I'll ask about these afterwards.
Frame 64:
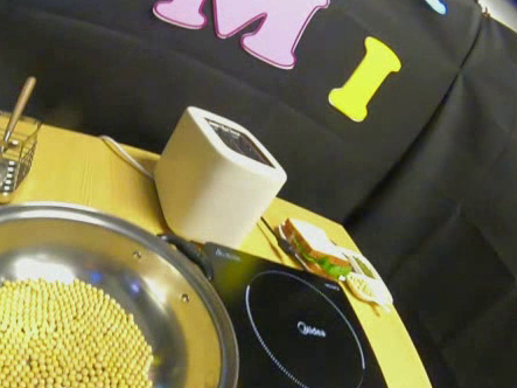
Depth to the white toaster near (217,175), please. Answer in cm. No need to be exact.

50

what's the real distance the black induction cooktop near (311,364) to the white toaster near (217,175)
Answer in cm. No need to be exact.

28

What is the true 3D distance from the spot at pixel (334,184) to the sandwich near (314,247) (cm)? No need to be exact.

57

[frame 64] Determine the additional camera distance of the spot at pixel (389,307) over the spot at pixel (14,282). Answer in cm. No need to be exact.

51

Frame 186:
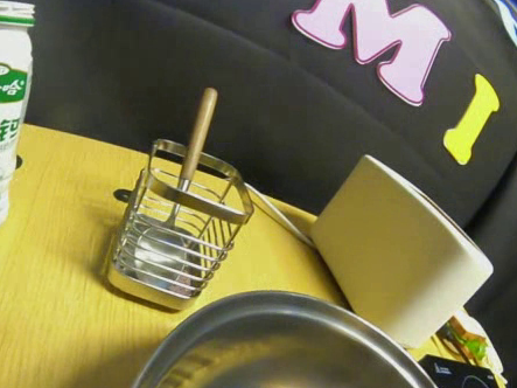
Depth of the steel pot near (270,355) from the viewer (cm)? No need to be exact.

23

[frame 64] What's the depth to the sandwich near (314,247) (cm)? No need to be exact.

67

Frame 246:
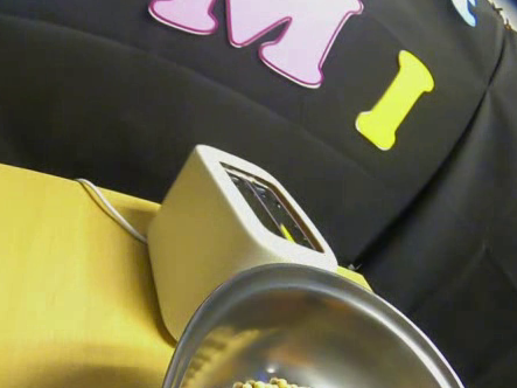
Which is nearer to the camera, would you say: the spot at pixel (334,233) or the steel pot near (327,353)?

steel pot near (327,353)

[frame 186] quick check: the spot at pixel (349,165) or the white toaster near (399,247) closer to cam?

white toaster near (399,247)

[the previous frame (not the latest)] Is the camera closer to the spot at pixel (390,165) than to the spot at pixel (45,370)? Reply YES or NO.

NO

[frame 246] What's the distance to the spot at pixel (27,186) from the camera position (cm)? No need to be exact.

47

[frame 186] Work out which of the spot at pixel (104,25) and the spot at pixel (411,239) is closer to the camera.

spot at pixel (411,239)

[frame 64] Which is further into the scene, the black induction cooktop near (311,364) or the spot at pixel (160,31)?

spot at pixel (160,31)

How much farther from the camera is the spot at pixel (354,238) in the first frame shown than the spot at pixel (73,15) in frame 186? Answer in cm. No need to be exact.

84

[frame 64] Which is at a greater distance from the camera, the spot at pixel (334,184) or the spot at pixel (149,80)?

spot at pixel (334,184)

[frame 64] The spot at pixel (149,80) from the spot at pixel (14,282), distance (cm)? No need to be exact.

66

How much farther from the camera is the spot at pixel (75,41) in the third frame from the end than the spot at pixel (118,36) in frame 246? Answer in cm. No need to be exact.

14

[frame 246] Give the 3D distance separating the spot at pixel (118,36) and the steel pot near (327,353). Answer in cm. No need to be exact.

58

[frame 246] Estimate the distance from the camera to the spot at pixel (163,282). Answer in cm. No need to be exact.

39

